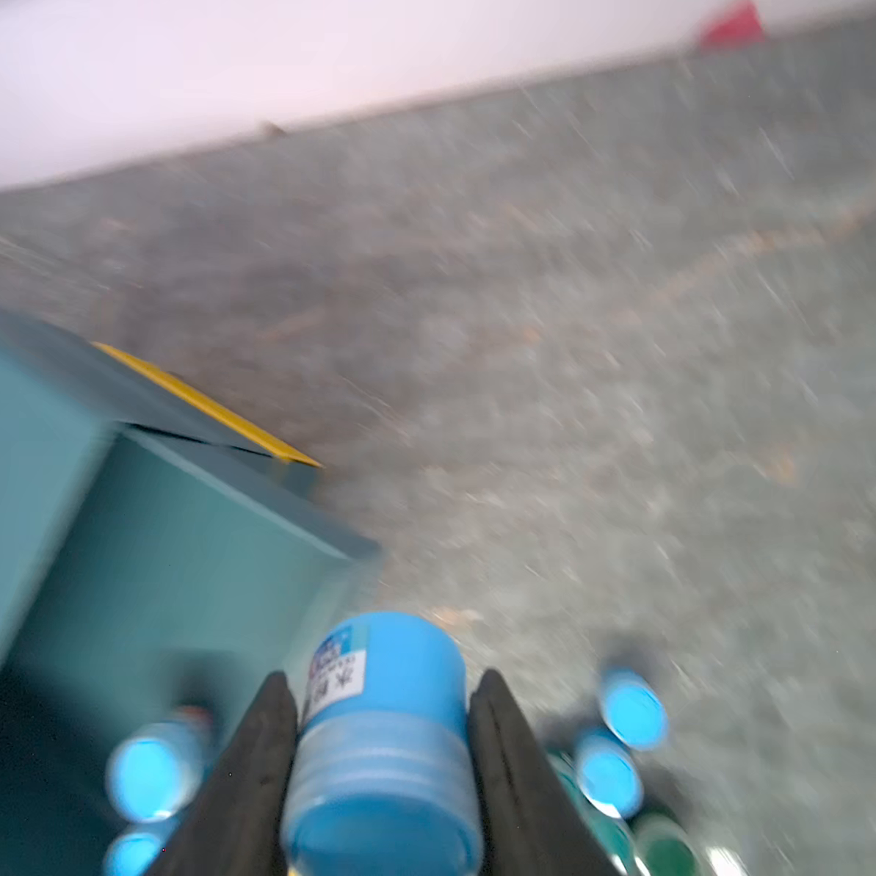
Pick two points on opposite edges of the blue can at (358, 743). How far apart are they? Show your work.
Actual size ≈ 2.6 cm
Edges: (298, 743), (468, 743)
Apparent size = 468 - 298 = 170 px
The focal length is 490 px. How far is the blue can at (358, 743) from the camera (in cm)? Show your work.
Depth = focal length · actual size / apparent size = 490 · 2.6 / 170 = 7.5 cm
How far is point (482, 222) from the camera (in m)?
0.407
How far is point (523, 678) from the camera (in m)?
0.347
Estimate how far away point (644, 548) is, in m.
0.338
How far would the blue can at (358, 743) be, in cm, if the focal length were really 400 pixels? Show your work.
Depth = focal length · actual size / apparent size = 400 · 2.6 / 170 = 6.1 cm
